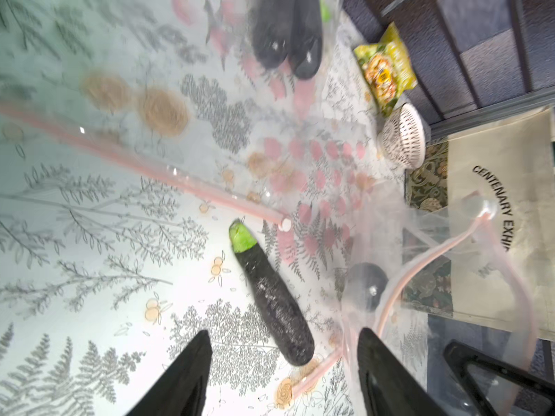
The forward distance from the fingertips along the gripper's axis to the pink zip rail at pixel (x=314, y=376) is 5 in.
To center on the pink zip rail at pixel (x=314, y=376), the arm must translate right.
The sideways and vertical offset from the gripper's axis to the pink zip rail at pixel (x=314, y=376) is 2 in right and 9 in down.
